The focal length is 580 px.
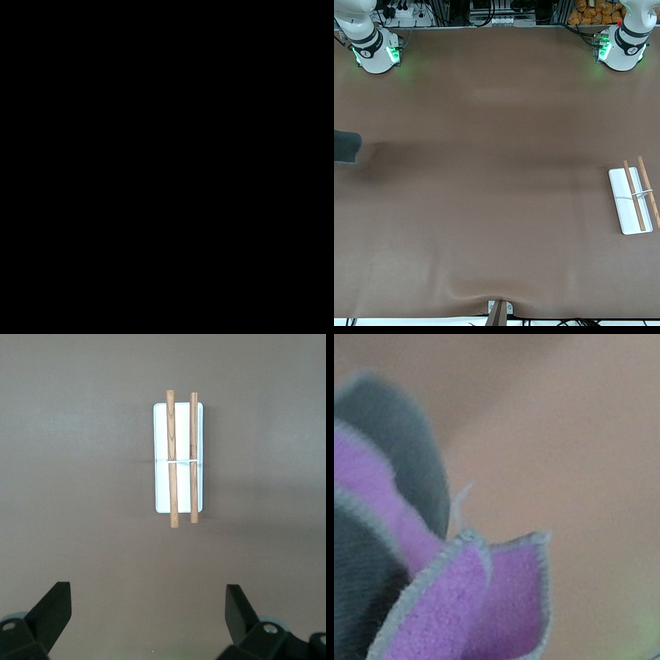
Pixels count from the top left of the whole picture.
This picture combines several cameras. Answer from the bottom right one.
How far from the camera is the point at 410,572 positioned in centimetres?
15.3

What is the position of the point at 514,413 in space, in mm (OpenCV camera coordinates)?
(11, -57, 417)

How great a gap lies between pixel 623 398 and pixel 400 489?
0.213 metres

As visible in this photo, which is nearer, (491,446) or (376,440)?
(376,440)

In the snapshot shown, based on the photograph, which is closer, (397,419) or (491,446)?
(397,419)

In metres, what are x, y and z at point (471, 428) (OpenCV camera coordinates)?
(-0.019, -0.048, 0.419)

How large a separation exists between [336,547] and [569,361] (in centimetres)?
28.0

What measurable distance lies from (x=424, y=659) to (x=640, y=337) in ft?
1.019

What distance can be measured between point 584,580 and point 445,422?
22.1 cm

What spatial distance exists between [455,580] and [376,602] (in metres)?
0.023

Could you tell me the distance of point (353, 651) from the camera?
148 mm

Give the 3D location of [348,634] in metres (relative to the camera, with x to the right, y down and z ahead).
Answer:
(-0.040, 0.037, 0.149)

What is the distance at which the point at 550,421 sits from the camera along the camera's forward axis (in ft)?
1.394

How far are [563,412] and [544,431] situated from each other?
2.0 cm

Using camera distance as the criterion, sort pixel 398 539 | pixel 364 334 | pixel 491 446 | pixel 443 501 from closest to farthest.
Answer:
pixel 398 539, pixel 443 501, pixel 364 334, pixel 491 446

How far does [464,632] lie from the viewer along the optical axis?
148mm

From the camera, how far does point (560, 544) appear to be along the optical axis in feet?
1.660

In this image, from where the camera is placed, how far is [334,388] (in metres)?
0.374

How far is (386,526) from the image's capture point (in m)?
0.157

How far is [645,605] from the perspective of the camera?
0.581m

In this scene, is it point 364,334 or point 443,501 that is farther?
point 364,334

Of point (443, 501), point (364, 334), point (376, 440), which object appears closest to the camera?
point (376, 440)

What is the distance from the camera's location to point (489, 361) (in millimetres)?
388
